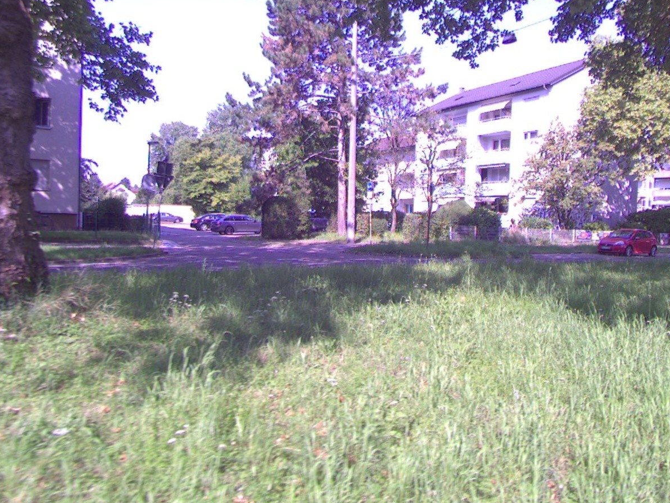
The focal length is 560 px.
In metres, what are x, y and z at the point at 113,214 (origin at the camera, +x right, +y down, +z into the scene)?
(-12.49, -2.01, 31.25)

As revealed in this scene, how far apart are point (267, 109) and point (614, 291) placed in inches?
915

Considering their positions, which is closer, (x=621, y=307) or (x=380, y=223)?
(x=621, y=307)

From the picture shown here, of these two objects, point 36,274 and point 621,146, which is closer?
point 36,274

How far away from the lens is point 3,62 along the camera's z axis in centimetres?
439

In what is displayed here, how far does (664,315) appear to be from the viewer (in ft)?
20.1

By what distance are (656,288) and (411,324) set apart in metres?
5.43

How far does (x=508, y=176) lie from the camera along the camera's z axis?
139 feet

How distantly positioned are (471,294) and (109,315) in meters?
4.36

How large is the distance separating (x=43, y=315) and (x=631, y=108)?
4029 centimetres

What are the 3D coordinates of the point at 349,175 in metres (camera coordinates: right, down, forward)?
(0.73, -3.78, 28.51)

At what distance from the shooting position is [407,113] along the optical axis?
33.3 m

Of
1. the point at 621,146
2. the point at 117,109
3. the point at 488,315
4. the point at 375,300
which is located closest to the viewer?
the point at 488,315

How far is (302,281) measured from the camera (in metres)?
8.13

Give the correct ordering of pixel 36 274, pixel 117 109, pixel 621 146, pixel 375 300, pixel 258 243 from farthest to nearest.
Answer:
pixel 621 146 → pixel 258 243 → pixel 117 109 → pixel 375 300 → pixel 36 274

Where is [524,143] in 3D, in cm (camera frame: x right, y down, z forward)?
(1634, -893, 4747)

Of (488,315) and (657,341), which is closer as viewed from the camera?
(657,341)

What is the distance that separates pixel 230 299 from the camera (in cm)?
614

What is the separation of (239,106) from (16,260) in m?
28.0

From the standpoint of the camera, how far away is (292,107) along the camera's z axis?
30352mm

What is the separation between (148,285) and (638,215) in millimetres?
46452

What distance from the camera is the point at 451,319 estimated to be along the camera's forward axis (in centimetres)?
605

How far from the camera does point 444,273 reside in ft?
31.5
